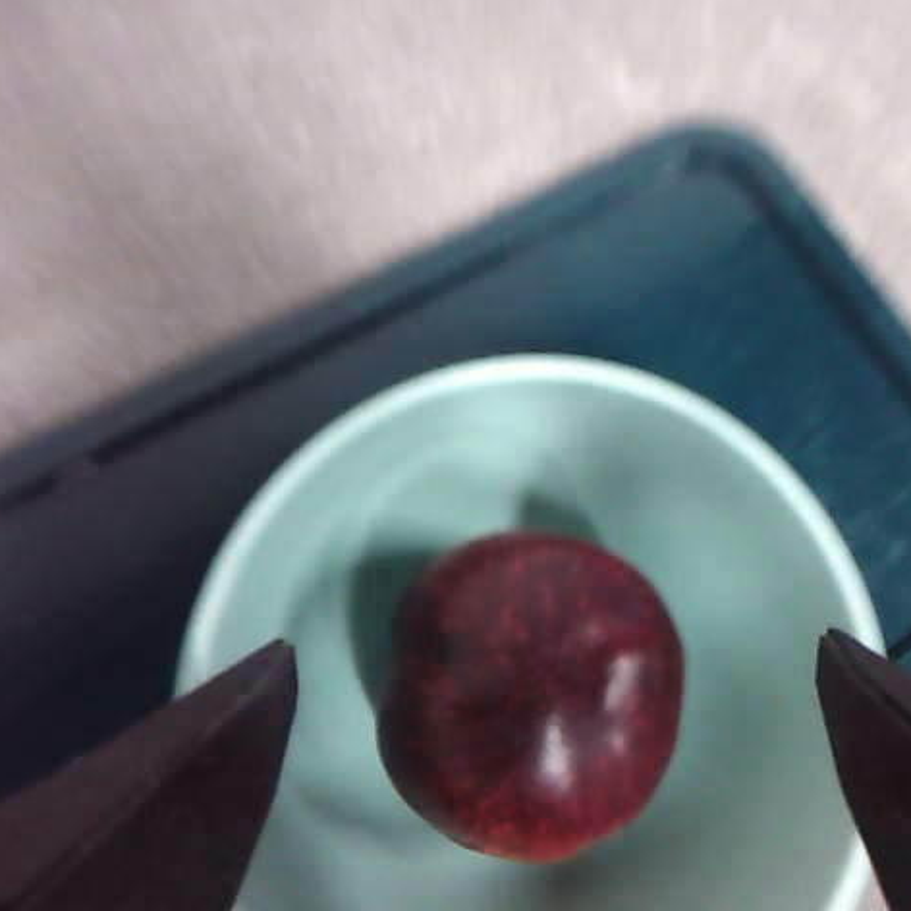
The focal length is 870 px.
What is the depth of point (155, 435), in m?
0.206
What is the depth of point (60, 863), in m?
0.074
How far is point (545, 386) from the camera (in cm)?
17.6
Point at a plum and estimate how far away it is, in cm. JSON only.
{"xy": [531, 693], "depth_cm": 14.8}
